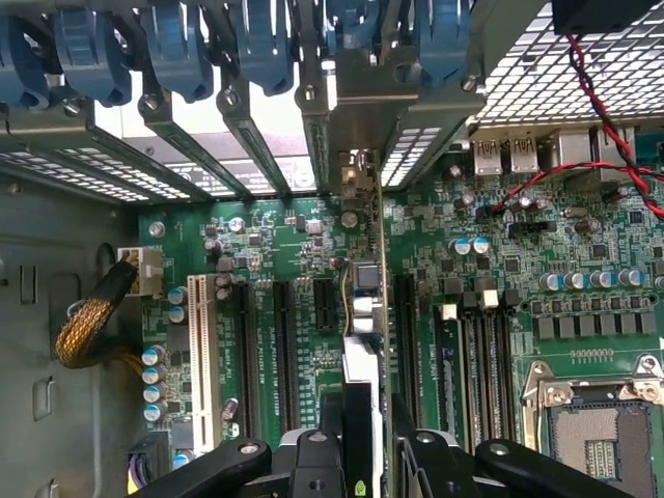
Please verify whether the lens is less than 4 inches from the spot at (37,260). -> no
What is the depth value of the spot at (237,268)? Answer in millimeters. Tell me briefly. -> From the lens, the spot at (237,268) is about 212 millimeters away.
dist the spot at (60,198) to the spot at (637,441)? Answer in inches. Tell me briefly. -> Going straight from the spot at (60,198) to the spot at (637,441) covers 11.5 inches.
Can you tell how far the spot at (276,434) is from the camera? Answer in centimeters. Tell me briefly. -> In this image, the depth of the spot at (276,434) is roughly 20.8 centimeters.
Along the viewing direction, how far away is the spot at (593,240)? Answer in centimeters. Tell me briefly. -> Relative to the camera, the spot at (593,240) sits at a depth of 21.1 centimeters.
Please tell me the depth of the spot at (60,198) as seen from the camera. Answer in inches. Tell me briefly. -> The distance from the camera to the spot at (60,198) is 6.5 inches.
